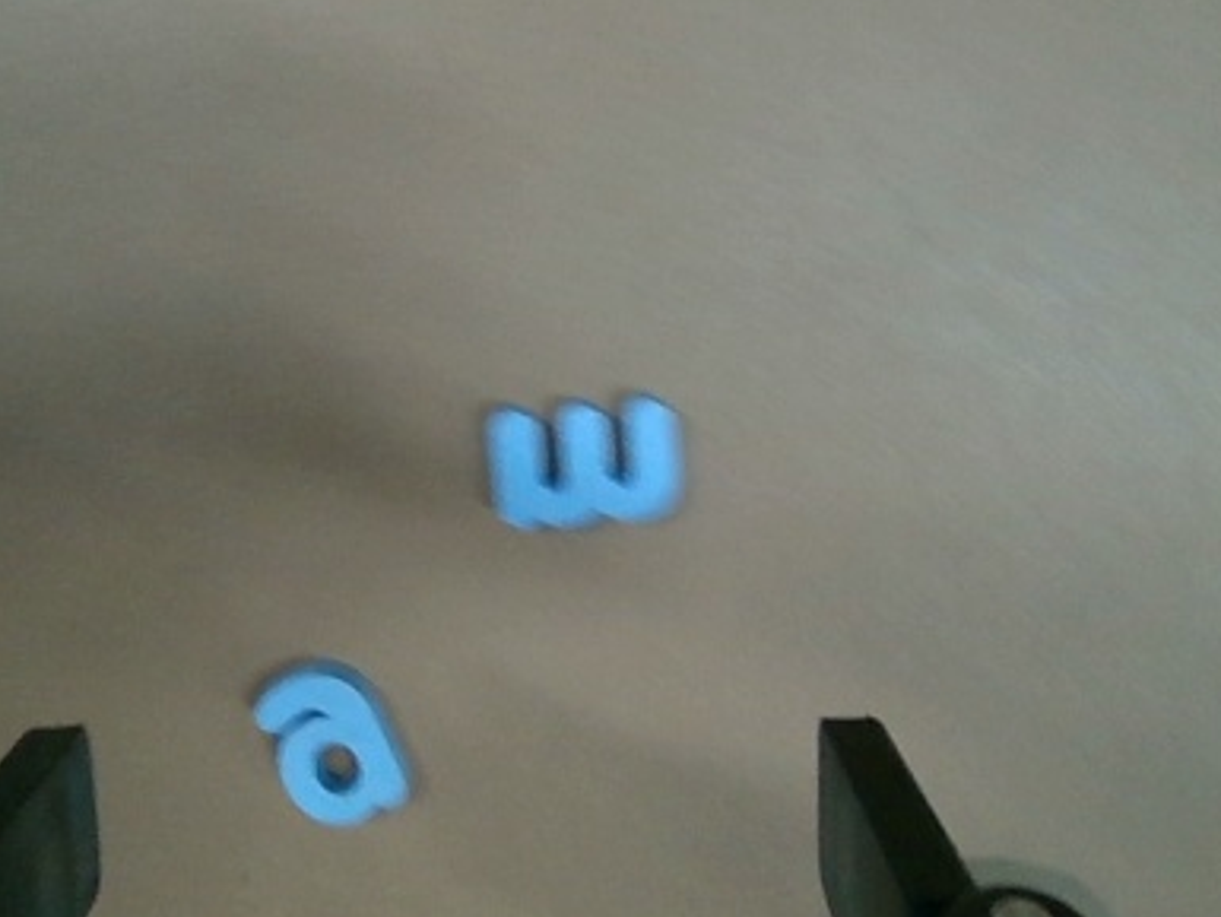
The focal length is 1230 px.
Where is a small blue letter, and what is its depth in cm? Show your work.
Location: (347, 775)
Endpoints: (301, 668), (365, 820)
Apparent size = sqrt((365 - 301)^2 + (820 - 668)^2) = 165 px
Physical size: about 3.6 cm
Distance from the camera = focal length * physical size / apparent size = 1230 * 3.6 / 165 = 26.8 cm
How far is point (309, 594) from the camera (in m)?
0.261
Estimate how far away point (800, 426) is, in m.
0.257
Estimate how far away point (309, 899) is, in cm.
26.7
